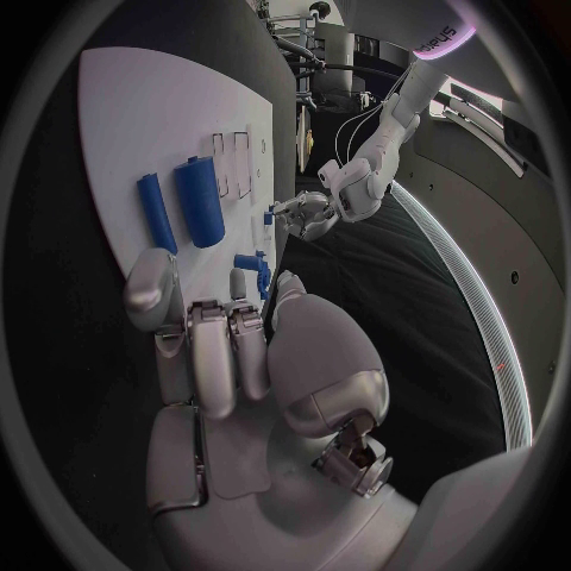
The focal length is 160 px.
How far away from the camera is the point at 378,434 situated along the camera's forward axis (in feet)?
1.373

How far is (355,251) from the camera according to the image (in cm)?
117.3

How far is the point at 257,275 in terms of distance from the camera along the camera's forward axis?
0.346 meters

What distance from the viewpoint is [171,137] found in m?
0.090

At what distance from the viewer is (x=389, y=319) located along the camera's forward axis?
76.6 centimetres

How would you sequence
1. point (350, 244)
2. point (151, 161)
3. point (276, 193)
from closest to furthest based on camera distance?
point (151, 161) → point (276, 193) → point (350, 244)

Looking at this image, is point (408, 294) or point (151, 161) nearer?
point (151, 161)

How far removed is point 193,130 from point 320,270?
95.2 cm

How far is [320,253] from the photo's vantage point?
1.119m

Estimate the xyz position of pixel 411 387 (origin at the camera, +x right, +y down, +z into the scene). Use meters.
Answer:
(0.572, 0.361, 0.519)

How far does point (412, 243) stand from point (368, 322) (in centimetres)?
124.0

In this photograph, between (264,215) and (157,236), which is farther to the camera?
(264,215)

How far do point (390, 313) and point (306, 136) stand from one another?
1518mm

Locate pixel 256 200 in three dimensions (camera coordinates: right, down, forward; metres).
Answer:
(-0.047, -0.126, 0.279)

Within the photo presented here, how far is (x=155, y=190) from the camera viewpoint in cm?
7.7

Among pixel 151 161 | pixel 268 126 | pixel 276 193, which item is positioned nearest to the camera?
pixel 151 161

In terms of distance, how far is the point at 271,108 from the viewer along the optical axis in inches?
11.09

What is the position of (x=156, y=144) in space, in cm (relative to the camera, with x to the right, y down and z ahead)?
(-9.2, -8.3, 7.8)

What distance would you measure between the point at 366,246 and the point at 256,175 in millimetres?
1255

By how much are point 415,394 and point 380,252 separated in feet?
3.126

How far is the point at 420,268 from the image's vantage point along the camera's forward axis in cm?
109.2

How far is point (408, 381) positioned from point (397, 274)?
711 mm

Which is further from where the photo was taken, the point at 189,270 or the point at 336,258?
the point at 336,258
